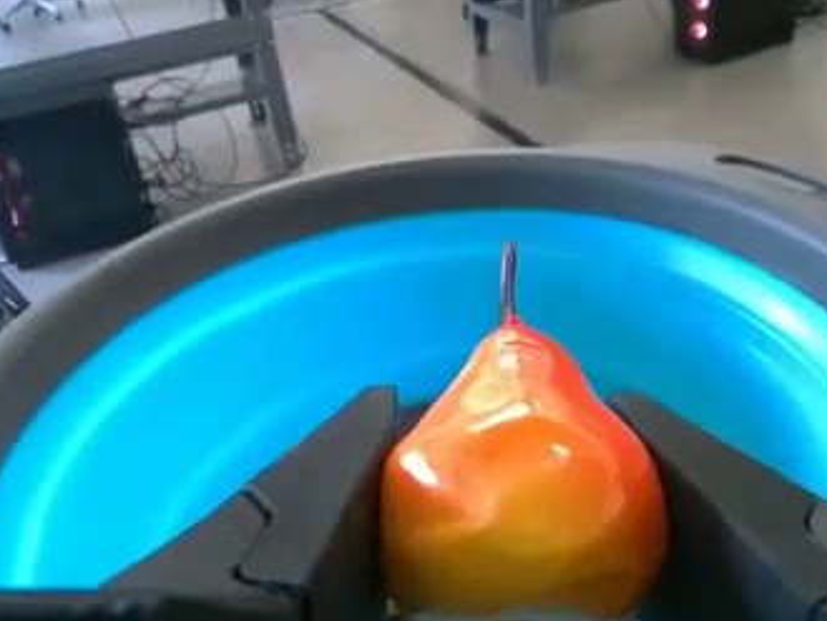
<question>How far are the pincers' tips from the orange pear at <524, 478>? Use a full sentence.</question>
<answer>Measured at the fingertips, my distance to the orange pear at <524, 478> is 1.0 inches.</answer>
